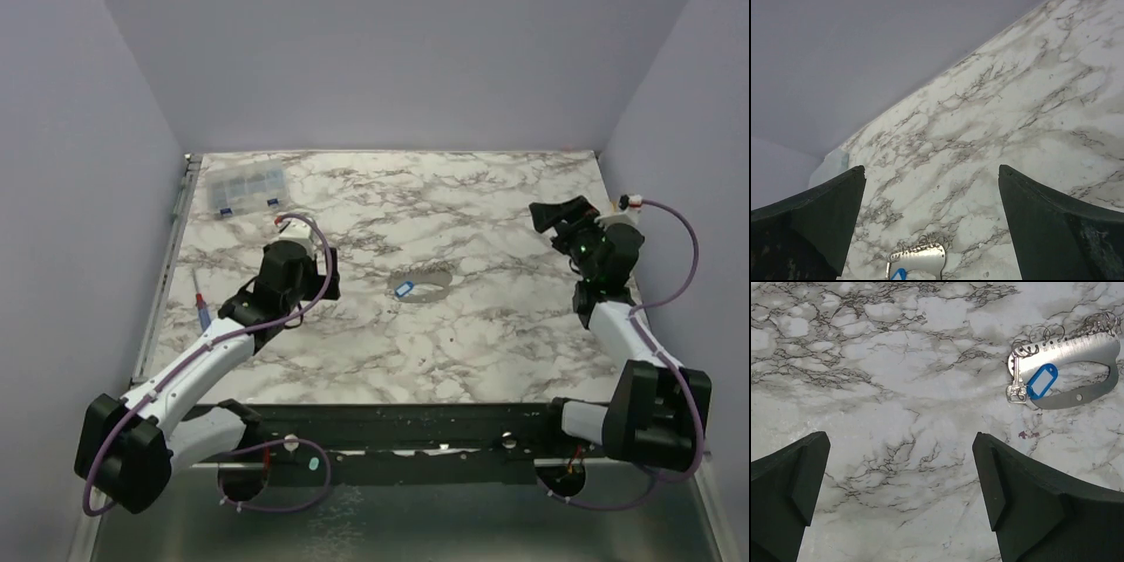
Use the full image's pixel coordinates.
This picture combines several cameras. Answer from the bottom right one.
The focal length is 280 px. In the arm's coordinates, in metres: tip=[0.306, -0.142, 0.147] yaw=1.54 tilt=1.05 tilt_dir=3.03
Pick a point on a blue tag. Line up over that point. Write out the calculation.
Blue tag: at (1043, 382)
Where the gripper would land: (887, 447)
Error right in the image ≈ 0.177 m
Error up in the image ≈ 0.072 m
Image right, in the arm's axes = (cos(yaw), sin(yaw)) = (cos(1.54), sin(1.54)) = (0.031, 1.000)
Image up, in the arm's axes = (-sin(yaw), cos(yaw)) = (-1.000, 0.031)
Move = error right * image right + error up * image up = 0.177 * (0.031, 1.000) + 0.072 * (-1.000, 0.031) = (-0.067, 0.179) m
New position = tip + move = (0.306, -0.142) + (-0.067, 0.179) = (0.239, 0.037) m
Length of the move = sqrt((-0.067)^2 + 0.179^2) = 0.191 m
Lined up to begin with (within 0.02 m)? 0.191 >= 0.02, so no
